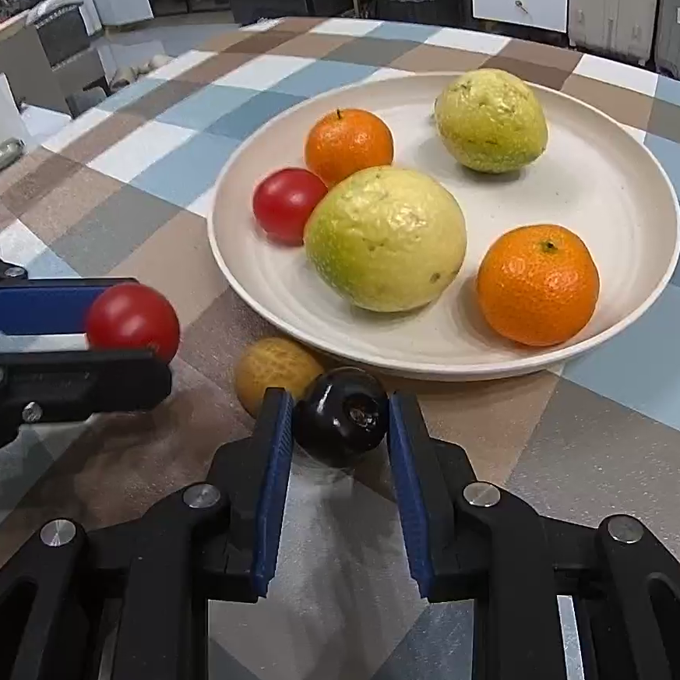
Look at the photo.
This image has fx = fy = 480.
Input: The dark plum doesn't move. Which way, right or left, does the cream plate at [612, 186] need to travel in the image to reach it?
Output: left
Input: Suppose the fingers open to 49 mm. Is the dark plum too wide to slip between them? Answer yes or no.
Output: No
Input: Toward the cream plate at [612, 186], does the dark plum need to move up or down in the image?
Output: up
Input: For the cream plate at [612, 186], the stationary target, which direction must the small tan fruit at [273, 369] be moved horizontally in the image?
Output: right
